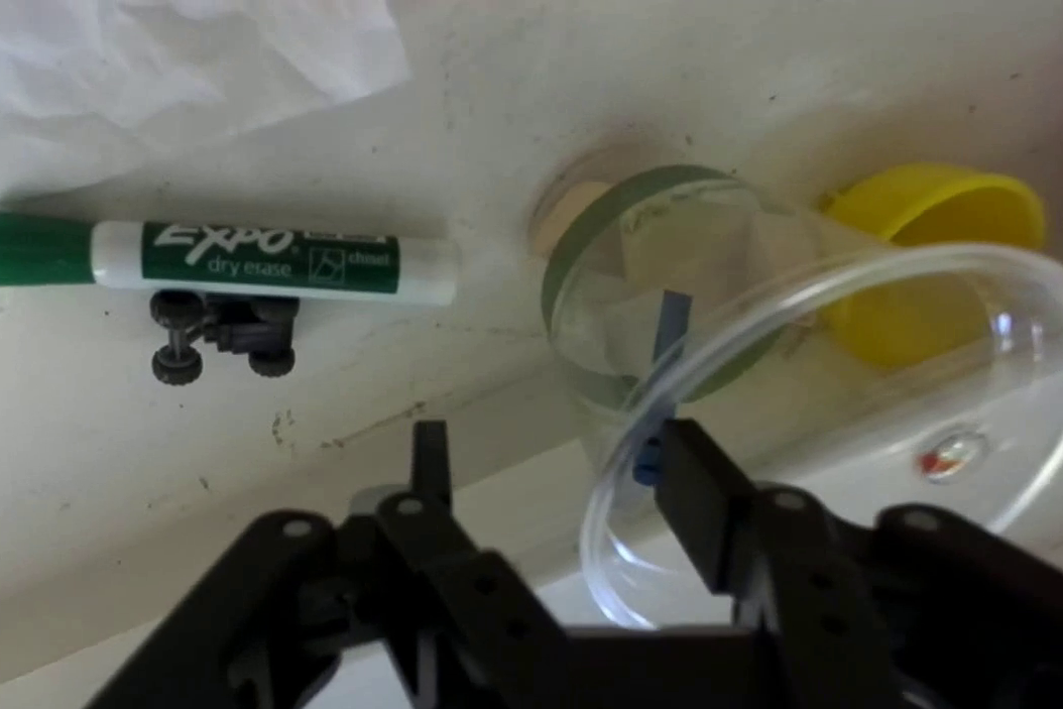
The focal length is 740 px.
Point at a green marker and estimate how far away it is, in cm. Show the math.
Pixel: (32, 250)
Opposite edges: (210, 291), (213, 225)
Size in pixels = sqrt((213 - 210)^2 + (291 - 225)^2) = 66 px
Real size ≈ 1.6 cm
Depth = focal length * real size / size in pixels = 740 * 1.6 / 66 = 17.9 cm
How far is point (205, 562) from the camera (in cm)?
27.5
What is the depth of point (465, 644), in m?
0.09
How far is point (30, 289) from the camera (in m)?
0.20
